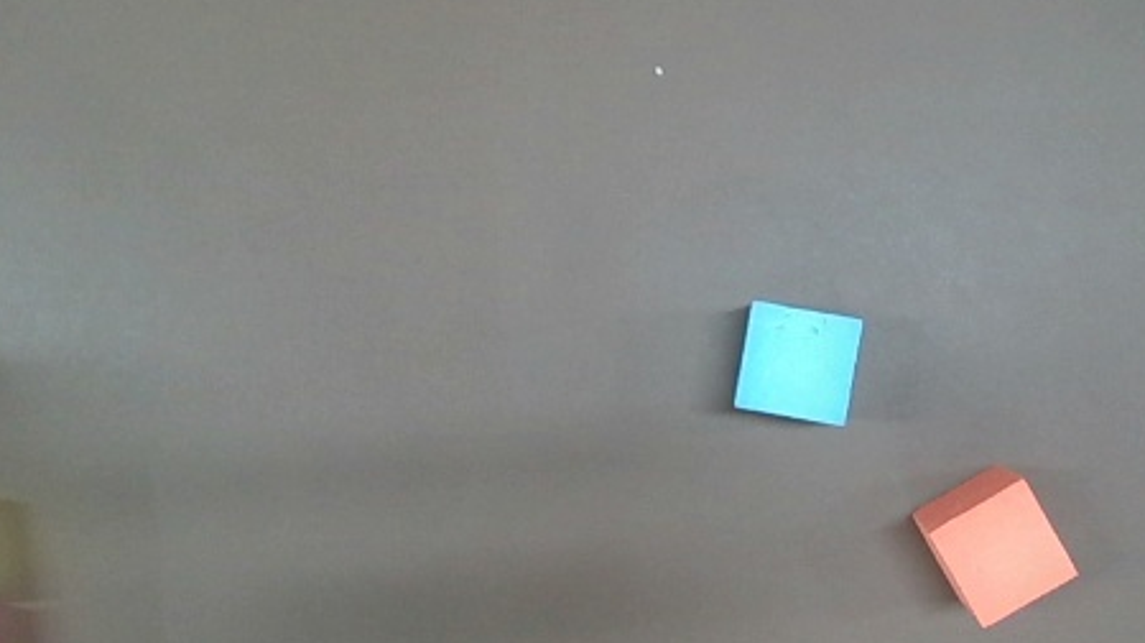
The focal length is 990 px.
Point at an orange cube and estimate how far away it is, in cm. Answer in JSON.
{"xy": [988, 532], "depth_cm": 53.9}
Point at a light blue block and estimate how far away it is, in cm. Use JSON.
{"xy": [802, 353], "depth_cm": 53.7}
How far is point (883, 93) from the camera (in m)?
0.582
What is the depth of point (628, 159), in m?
0.587
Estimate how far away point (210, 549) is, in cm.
60.6
